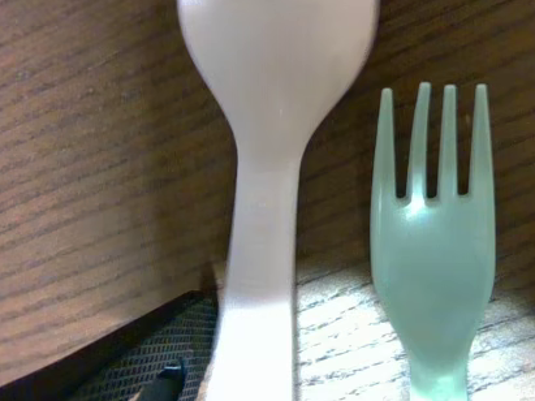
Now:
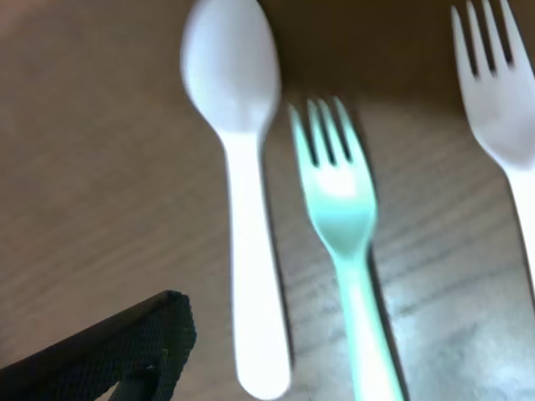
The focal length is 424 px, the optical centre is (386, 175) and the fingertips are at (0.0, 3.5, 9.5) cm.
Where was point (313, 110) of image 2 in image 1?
[425, 100]
